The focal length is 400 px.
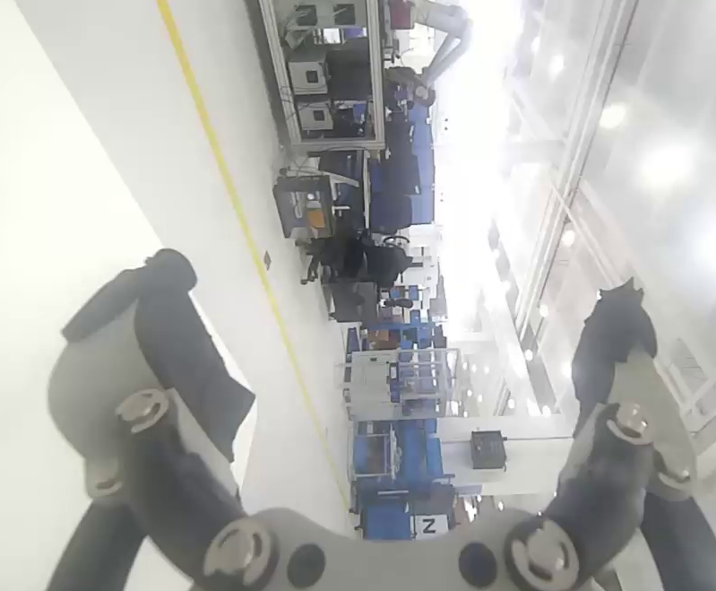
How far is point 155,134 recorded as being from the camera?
179.4 centimetres

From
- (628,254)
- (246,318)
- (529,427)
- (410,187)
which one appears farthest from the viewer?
(529,427)

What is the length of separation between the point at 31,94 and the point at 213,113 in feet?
6.830

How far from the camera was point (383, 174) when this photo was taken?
3515mm

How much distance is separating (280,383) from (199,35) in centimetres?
226.3

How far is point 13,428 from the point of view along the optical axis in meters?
0.392

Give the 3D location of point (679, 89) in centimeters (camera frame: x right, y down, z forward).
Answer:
(368.9, -236.1, 406.3)

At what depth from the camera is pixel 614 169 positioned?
519.8 centimetres

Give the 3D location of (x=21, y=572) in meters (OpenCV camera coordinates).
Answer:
(-0.290, 0.241, 0.399)

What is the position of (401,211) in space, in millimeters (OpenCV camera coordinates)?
(466, -868, 3989)

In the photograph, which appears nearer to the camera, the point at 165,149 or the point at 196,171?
the point at 165,149

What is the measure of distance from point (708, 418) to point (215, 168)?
242.87 inches

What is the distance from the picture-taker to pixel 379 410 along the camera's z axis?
566.0cm

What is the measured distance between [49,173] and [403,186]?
3.324 m

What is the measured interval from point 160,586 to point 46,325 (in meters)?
0.405

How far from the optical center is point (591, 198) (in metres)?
5.656

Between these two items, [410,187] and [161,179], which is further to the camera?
[410,187]

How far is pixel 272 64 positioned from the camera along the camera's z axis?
292.1cm

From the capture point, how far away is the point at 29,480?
0.405 metres

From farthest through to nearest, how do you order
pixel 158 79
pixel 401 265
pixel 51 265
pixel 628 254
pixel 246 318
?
pixel 628 254
pixel 401 265
pixel 246 318
pixel 158 79
pixel 51 265

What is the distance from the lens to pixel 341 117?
3.195 meters

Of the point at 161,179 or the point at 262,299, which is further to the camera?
the point at 262,299

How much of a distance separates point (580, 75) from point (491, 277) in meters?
3.303
